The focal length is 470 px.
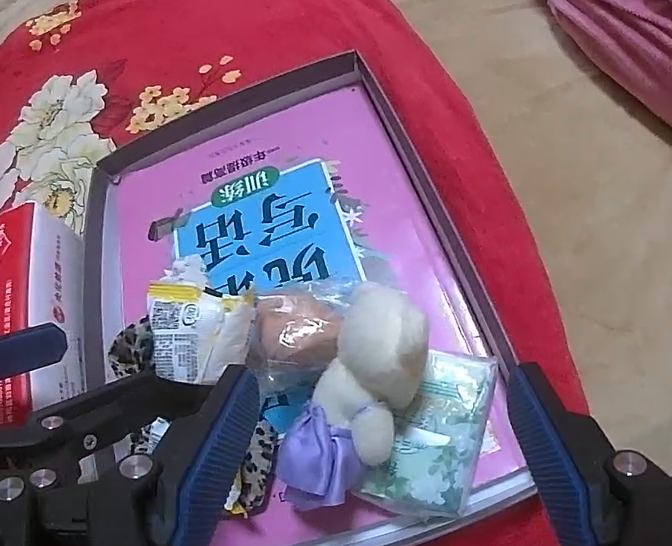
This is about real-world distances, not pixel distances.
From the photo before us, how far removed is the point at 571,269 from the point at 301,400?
0.17m

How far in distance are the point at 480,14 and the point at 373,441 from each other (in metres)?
0.37

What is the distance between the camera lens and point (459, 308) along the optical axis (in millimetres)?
243

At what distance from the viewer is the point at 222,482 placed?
0.09 m

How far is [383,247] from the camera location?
270 millimetres

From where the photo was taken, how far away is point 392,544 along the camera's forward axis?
17.9cm

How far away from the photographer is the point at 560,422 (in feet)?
0.29

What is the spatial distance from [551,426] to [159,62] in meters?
0.48

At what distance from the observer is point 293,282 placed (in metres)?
0.27

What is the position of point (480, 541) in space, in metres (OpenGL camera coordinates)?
(0.067, -0.134, -0.196)

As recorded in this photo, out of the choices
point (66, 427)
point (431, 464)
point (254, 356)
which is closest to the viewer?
point (66, 427)

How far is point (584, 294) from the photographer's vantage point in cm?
23.6

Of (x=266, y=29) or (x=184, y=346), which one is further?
(x=266, y=29)

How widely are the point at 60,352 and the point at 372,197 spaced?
7.85 inches

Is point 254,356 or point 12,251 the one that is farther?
point 12,251

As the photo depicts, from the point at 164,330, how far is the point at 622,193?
27.7 centimetres

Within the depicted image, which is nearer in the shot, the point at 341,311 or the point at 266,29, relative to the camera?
the point at 341,311

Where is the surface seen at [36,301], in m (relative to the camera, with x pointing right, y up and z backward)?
(-0.175, -0.019, -0.232)

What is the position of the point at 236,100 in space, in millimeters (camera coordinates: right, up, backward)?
(-76, 127, -325)

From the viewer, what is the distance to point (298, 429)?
0.604 feet

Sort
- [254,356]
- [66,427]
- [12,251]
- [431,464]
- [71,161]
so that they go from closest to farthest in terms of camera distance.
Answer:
1. [66,427]
2. [431,464]
3. [254,356]
4. [12,251]
5. [71,161]

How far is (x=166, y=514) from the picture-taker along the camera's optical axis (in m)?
0.07

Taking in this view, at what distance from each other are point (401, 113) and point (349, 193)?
2.77 inches
